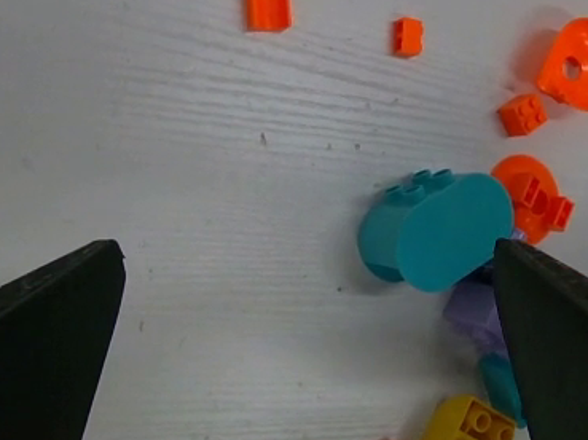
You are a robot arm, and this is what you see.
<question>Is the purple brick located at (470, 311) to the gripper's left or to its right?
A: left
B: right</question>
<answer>B: right</answer>
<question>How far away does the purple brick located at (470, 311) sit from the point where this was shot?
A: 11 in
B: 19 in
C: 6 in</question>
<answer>A: 11 in</answer>
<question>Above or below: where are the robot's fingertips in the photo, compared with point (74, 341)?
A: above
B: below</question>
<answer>A: above</answer>
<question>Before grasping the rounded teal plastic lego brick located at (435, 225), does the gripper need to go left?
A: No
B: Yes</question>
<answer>A: No</answer>
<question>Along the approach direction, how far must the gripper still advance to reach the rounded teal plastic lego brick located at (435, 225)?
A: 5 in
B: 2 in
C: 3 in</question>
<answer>C: 3 in</answer>
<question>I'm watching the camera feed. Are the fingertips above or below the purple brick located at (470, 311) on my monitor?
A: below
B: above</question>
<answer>B: above</answer>
